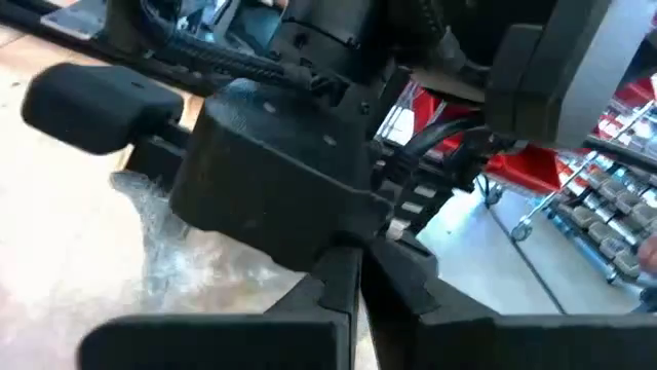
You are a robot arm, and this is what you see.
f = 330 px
Q: Which is closest to the camera between the point at column 88, row 87 and the point at column 37, row 253?
A: the point at column 88, row 87
Q: For this image, is the point at column 32, row 217 less than 50 cm away from the camera? Answer yes or no.
A: yes
Q: I need to know which is nearer the camera, the point at column 571, row 234 or the point at column 31, row 300.
A: the point at column 31, row 300
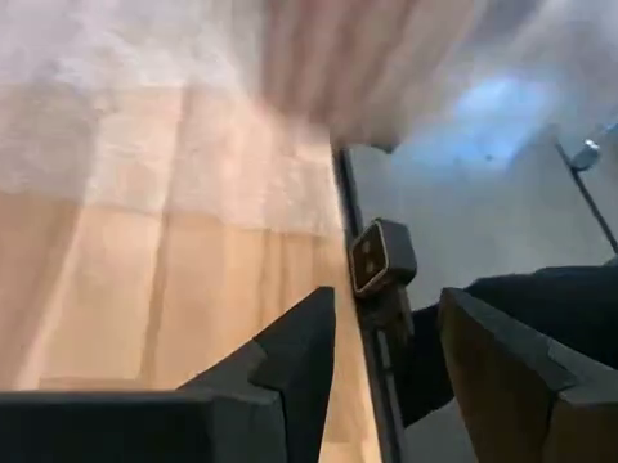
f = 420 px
Q: Which is closest to the camera between the point at column 198, row 224 and the point at column 473, row 190?
A: the point at column 198, row 224
Q: For this image, is the point at column 318, row 156 less than 20 cm away from the camera? Answer yes or no.
A: no
Q: I need to know which is nearer the camera, the point at column 514, row 326 or the point at column 7, row 220.
A: the point at column 514, row 326
